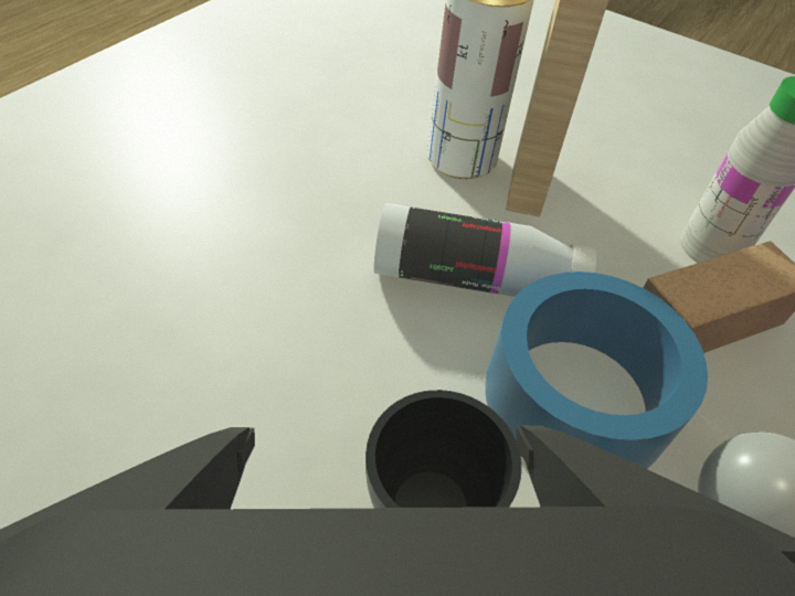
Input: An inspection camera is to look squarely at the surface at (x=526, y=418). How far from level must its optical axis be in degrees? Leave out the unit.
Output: 0
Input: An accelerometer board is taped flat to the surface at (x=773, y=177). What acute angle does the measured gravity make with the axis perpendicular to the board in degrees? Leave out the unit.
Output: 90
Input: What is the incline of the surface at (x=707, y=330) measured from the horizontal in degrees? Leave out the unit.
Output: 90
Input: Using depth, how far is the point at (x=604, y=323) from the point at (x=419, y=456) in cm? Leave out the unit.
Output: 13.1
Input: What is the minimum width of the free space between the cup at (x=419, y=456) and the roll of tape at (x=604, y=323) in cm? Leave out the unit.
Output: 2.2
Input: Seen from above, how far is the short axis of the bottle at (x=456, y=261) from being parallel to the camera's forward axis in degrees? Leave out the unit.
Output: 9
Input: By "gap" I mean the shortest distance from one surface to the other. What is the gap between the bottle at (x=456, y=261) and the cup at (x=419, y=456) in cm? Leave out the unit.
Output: 10.0
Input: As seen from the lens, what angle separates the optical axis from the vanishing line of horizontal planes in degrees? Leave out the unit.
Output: 50
